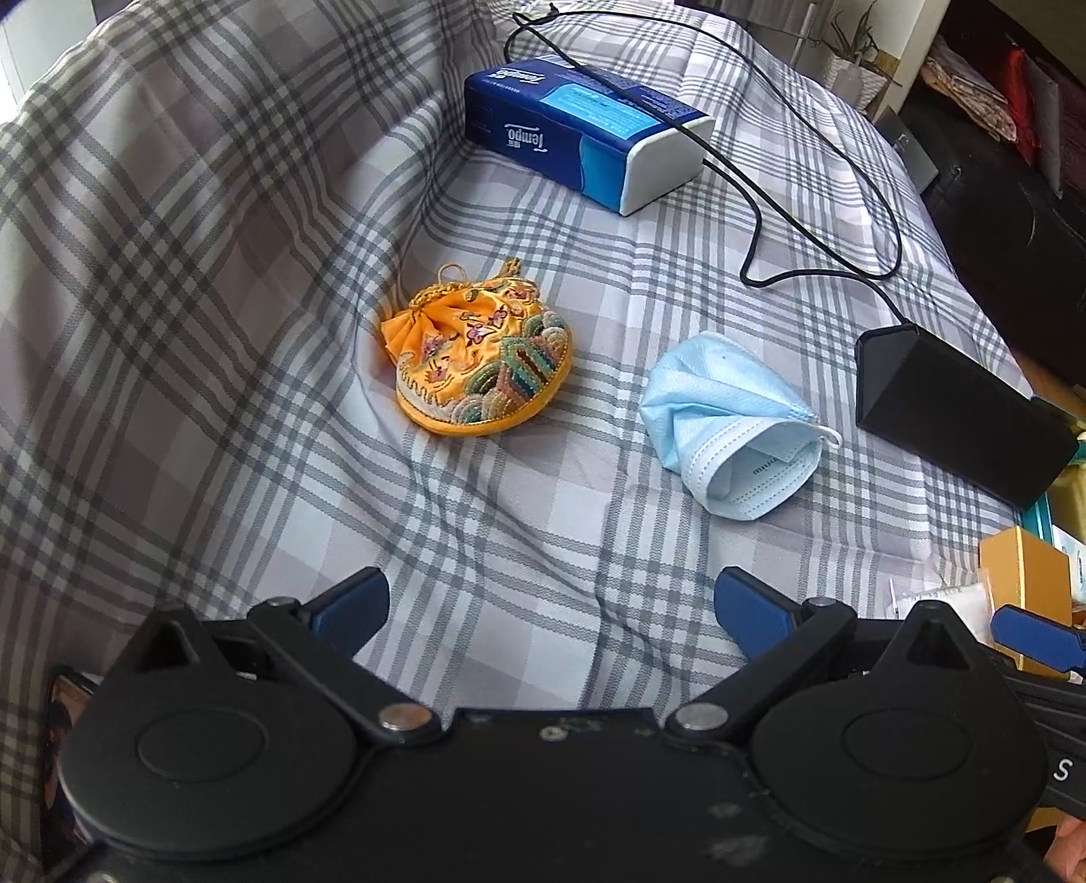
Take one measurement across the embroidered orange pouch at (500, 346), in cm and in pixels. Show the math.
Real span ≈ 7.9 cm
Endpoints: (396, 372), (570, 329)
Span in the image = √((570 - 396)² + (372 - 329)²) = 179 px
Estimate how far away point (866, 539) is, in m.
0.223
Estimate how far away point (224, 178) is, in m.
0.157
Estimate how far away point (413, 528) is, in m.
0.212
